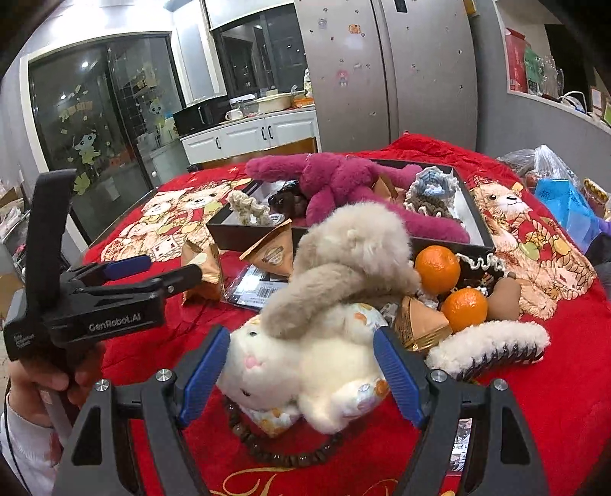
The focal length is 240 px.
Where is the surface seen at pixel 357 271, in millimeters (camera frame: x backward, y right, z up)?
(-122, 30, -4)

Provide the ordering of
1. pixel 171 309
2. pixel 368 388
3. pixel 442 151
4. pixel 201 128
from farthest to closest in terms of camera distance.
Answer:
pixel 201 128
pixel 442 151
pixel 171 309
pixel 368 388

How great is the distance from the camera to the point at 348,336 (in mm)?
118

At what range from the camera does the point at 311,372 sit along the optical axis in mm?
112

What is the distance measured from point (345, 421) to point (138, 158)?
210.5 cm

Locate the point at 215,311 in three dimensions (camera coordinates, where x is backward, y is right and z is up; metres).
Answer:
(-0.208, -0.079, -0.044)

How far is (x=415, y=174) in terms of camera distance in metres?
0.273

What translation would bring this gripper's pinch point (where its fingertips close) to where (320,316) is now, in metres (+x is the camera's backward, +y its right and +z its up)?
(0.010, 0.009, 0.009)

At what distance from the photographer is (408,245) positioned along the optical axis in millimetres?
129

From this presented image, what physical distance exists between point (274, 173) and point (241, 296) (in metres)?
0.148

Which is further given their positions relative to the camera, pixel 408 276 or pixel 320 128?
pixel 320 128

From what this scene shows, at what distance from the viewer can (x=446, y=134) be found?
0.896m

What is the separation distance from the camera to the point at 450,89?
726 millimetres

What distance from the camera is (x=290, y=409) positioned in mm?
116

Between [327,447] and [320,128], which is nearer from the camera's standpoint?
[327,447]

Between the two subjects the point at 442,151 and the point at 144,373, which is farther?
the point at 442,151

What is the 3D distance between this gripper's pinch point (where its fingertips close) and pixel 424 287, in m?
0.102

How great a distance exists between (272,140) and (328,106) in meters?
0.692

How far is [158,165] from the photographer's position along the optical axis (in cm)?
166.0

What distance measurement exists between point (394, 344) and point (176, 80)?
8.734 feet

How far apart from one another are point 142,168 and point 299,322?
2062mm

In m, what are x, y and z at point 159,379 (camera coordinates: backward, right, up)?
(-0.067, -0.051, -0.042)

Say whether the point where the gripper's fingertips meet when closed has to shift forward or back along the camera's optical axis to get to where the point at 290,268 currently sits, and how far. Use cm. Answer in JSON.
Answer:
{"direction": "forward", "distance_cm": 7.7}

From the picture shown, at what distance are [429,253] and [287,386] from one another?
0.452 ft

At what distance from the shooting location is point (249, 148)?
1670 millimetres

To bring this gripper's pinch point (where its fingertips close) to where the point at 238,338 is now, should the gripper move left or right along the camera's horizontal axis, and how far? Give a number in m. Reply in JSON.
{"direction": "left", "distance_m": 0.033}

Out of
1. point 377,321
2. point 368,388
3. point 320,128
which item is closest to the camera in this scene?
point 368,388
